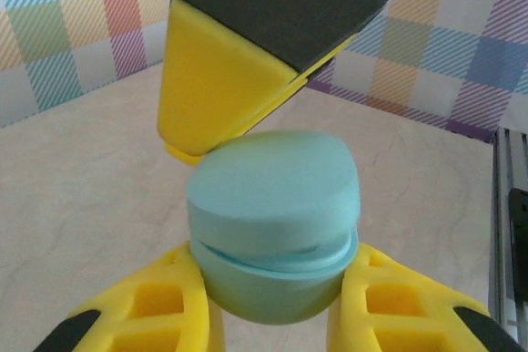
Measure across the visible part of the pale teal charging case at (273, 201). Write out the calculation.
Actual size ≈ 4.6 cm
Endpoints: (268, 132), (282, 323)
Size in the image = √((282 − 268)² + (323 − 132)²) = 192 px
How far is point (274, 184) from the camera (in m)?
0.076
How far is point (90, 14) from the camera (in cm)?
66.5
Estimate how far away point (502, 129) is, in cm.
69.6
